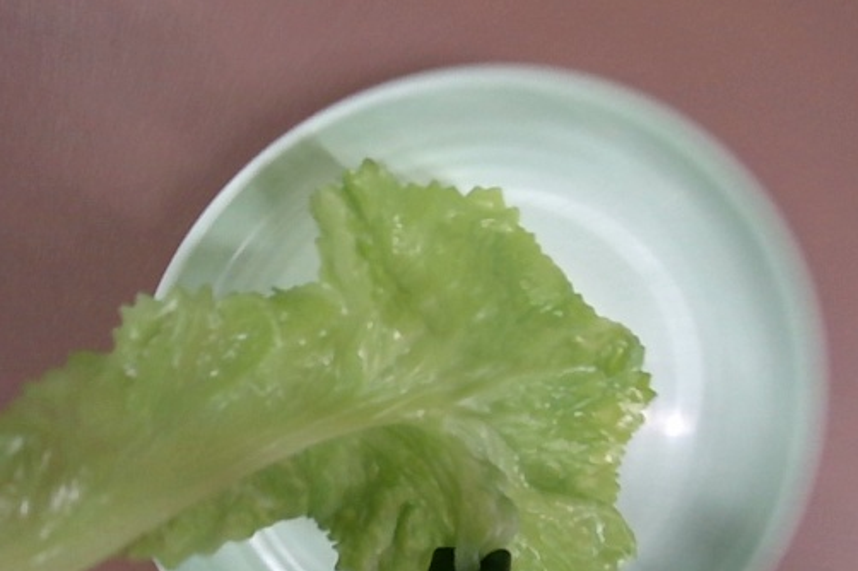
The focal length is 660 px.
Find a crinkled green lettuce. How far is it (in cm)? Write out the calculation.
Position in the image: (428, 397)
Opposite edges: (12, 405), (646, 381)
Size in pixels = √((646 - 12)² + (405 - 381)²) = 634 px
Real size ≈ 13.3 cm
Distance from the camera = focal length × real size / size in pixels = 660 × 13.3 / 634 = 13.8 cm
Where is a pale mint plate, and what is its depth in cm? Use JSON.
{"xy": [655, 223], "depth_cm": 20.0}
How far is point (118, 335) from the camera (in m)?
0.13
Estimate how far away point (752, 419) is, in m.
0.22
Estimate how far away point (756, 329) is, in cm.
21.1
